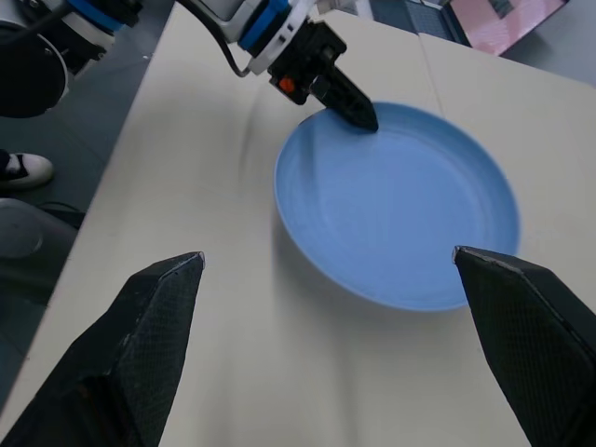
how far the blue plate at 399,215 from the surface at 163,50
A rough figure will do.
0.31 metres
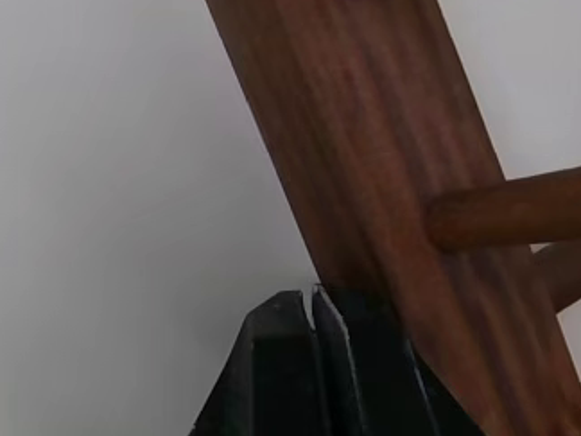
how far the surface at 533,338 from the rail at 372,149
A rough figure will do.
0.04 metres
